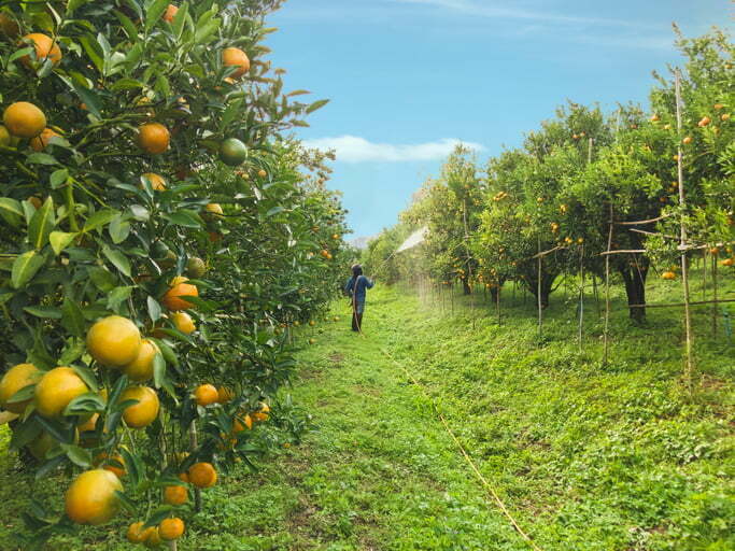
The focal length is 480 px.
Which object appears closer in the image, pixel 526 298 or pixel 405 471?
pixel 405 471

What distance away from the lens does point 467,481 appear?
395 centimetres

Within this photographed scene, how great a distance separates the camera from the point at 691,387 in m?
4.36

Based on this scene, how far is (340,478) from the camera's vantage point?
12.5 ft

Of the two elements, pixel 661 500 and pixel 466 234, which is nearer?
pixel 661 500

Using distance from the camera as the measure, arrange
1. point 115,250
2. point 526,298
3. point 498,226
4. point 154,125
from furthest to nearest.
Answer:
point 526,298, point 498,226, point 154,125, point 115,250

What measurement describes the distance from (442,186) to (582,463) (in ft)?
33.3

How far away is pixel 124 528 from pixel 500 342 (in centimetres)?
622

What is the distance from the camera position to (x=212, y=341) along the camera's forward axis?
1.81 meters

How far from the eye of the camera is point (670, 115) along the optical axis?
5527mm

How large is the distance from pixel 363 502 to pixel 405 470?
656 mm

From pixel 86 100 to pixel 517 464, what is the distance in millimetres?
4272

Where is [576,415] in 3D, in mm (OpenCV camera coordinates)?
(2137, 1438, 4867)

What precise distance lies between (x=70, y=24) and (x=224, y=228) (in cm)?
76

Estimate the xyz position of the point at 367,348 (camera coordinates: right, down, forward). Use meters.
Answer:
(0.00, 1.42, 9.28)

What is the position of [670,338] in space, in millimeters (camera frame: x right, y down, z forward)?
(3857, 800, 6043)

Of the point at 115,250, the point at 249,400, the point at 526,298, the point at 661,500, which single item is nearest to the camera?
the point at 115,250

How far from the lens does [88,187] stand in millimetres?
1328

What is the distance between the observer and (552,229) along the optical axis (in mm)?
6855

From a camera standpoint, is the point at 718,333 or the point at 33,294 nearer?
the point at 33,294

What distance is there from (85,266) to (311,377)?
5.93 m

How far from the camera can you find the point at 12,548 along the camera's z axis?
268 centimetres

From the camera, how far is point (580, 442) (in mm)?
4348
